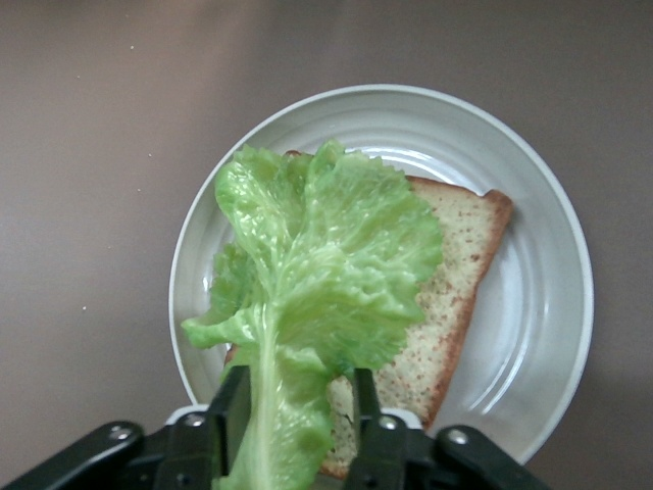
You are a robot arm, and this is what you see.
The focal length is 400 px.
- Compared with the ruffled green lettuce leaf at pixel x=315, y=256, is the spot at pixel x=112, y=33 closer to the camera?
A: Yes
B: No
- B
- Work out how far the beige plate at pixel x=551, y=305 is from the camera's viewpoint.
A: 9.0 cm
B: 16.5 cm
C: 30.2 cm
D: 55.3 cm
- B
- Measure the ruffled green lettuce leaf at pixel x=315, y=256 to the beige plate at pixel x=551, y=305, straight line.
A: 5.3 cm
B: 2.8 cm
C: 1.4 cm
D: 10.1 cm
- D
